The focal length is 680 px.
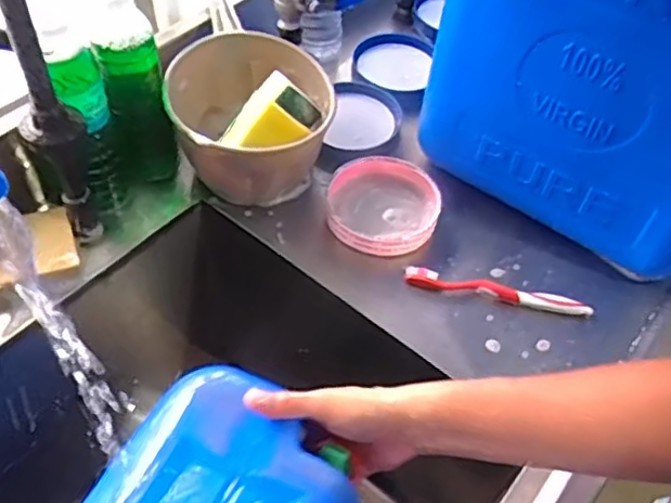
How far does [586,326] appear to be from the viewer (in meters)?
0.666

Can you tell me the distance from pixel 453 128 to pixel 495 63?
9.7 cm

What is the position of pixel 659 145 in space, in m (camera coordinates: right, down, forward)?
(0.285, -0.093, 0.592)

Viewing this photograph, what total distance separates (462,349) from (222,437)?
0.267m

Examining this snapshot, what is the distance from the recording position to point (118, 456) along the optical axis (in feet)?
1.510

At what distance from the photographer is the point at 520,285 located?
2.281 feet

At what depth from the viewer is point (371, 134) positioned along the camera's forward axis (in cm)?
80.1

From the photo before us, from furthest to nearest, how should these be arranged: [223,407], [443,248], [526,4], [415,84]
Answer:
1. [415,84]
2. [443,248]
3. [526,4]
4. [223,407]

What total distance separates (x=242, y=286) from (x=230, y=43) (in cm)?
31.1

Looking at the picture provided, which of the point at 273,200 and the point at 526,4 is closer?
the point at 526,4

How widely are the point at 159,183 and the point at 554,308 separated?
1.424 feet

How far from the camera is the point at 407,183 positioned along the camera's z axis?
29.56 inches

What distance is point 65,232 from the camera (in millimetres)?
667

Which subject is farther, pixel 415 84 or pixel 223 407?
pixel 415 84

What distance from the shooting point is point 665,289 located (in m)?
0.700

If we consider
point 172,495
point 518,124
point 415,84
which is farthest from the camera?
point 415,84

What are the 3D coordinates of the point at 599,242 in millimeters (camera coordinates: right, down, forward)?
(272, -9, 692)

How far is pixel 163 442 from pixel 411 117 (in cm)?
50.6

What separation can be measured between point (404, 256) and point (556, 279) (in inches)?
6.37

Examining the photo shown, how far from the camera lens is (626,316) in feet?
2.219

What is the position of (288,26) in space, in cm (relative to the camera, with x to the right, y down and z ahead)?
(-5.2, -25.2, 76.4)

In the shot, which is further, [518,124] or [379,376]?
[379,376]

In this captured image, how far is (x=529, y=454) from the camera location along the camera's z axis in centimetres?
47.3
